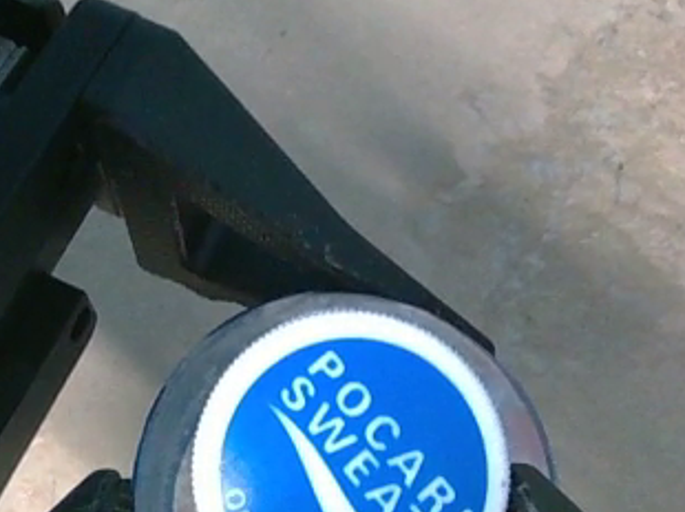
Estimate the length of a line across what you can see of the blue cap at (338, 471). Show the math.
Physical span ≈ 2.9 cm
Endpoints: (193, 471), (509, 471)
Span in the image = 509 − 193 = 316 px
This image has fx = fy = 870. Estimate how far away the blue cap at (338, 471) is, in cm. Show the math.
Depth = focal length × physical span / span in the image = 870 × 2.9 / 316 = 8.0 cm
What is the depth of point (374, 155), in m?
0.28
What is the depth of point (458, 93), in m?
0.29
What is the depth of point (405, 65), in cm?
29.6
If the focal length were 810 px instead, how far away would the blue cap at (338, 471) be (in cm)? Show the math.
Depth = focal length × physical span / span in the image = 810 × 2.9 / 316 = 7.4 cm
